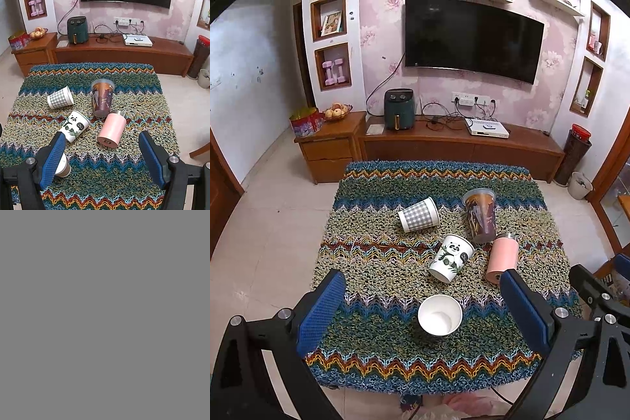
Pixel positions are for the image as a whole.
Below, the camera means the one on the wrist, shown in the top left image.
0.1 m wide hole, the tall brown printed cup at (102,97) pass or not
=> yes
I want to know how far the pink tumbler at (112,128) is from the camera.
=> 0.371 m
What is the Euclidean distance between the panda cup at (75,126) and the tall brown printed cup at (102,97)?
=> 0.130 m
